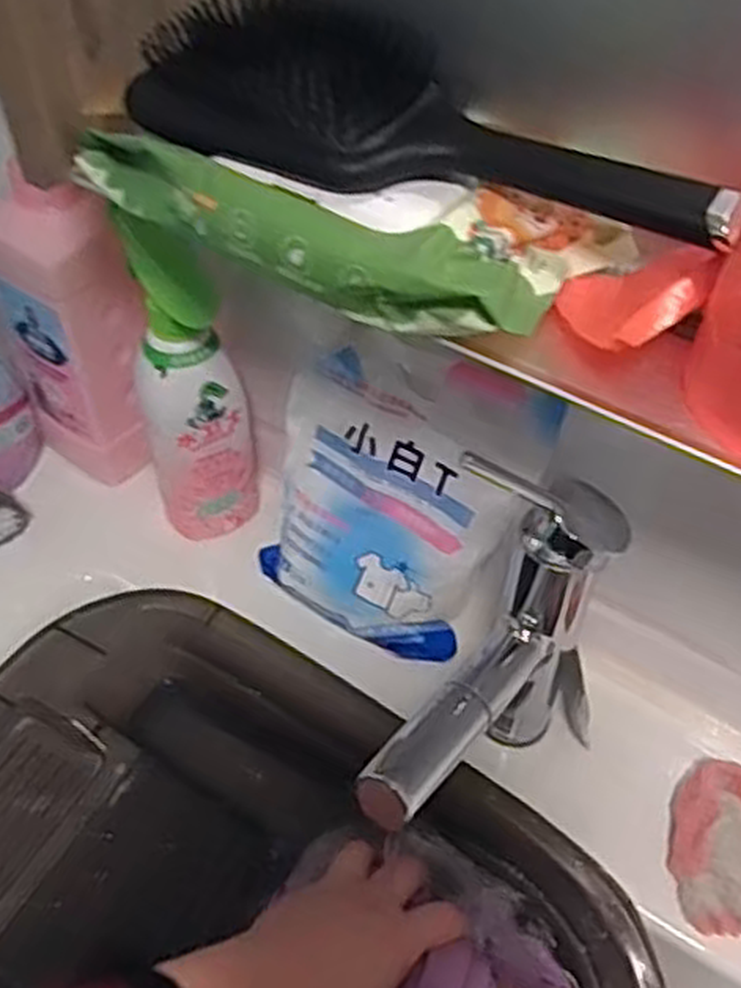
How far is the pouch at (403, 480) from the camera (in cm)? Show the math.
Edge pixels: (455, 354), (323, 618)
Real size ≈ 18.1 cm
Size in the image = √((455 − 323)² + (618 − 354)²) = 295 px
Focal length ≈ 900 px
Depth = focal length × real size / size in the image = 900 × 18.1 / 295 = 55.2 cm
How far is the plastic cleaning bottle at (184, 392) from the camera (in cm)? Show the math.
Edge pixels: (149, 221), (218, 537)
Real size ≈ 20.8 cm
Size in the image = √((218 − 149)² + (537 − 221)²) = 323 px
Depth = focal length × real size / size in the image = 900 × 20.8 / 323 = 58.0 cm
